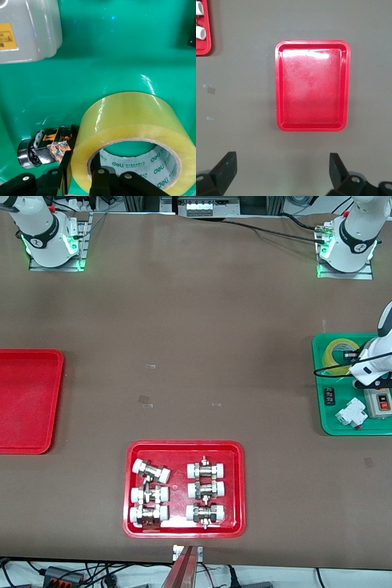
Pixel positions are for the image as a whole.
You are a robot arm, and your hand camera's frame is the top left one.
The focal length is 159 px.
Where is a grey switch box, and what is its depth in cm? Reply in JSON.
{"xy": [9, 33], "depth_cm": 9.0}
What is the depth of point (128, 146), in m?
0.19
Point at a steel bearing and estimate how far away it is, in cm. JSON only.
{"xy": [26, 154], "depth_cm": 17.3}
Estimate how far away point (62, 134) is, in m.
0.17
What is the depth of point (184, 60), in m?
0.13
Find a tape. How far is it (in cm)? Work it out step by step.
Pixel: (136, 130)
Edges: (76, 141), (193, 145)
Size in pixels = √((193 − 76)² + (145 − 141)²) = 117 px
Real size ≈ 9.0 cm
Depth = focal length × real size ÷ size in pixels = 159 × 9.0 ÷ 117 = 12.2 cm
